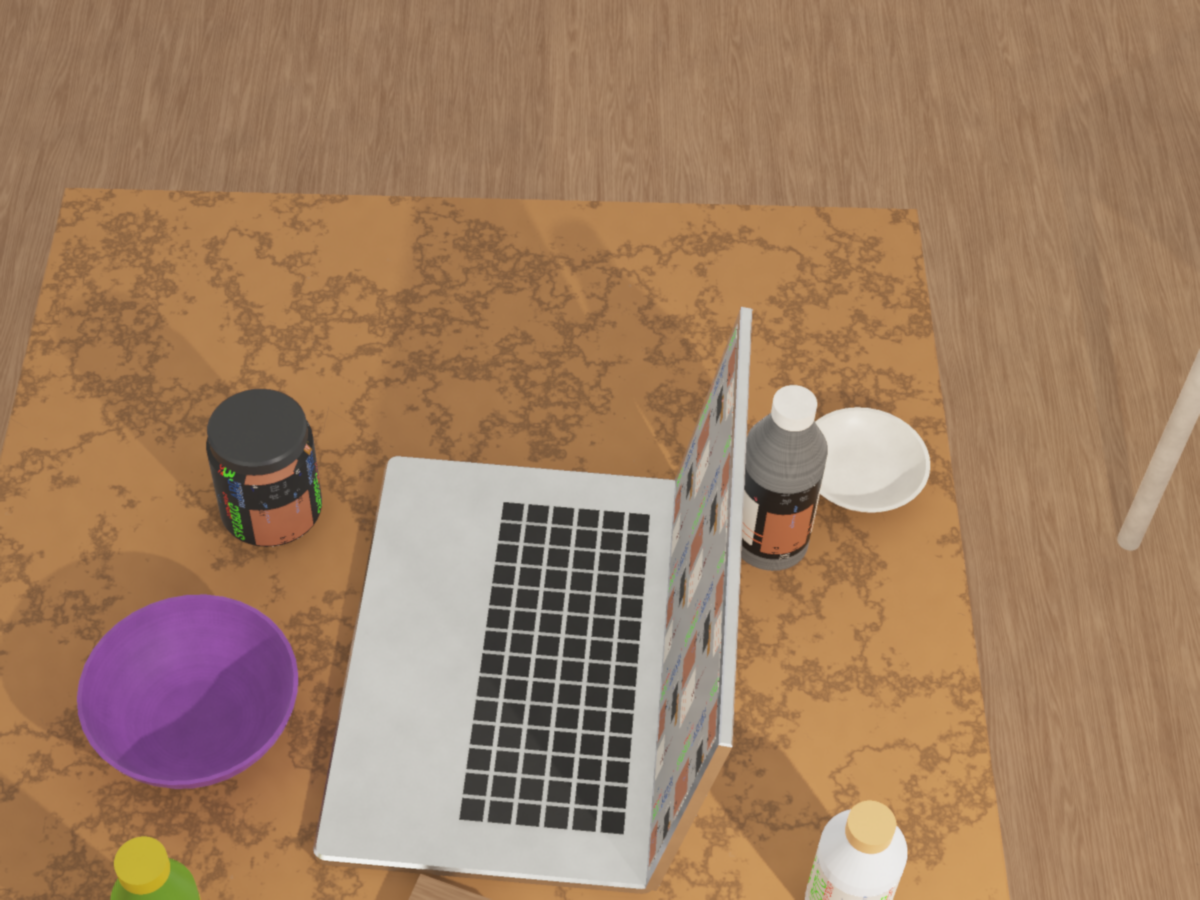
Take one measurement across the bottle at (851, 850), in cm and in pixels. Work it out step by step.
True span ~ 5.5 cm
Edges: (817, 850), (906, 850)
Span in the image = 906 - 817 = 89 px
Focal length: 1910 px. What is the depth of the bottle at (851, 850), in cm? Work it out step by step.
Distance from the camera = focal length * true span / span in the image = 1910 * 5.5 / 89 = 118.0 cm
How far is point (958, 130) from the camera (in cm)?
278.1
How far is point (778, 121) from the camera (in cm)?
278.1
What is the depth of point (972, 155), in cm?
275.1
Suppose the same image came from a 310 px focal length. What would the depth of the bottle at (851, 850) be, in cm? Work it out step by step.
Distance from the camera = focal length * true span / span in the image = 310 * 5.5 / 89 = 19.2 cm
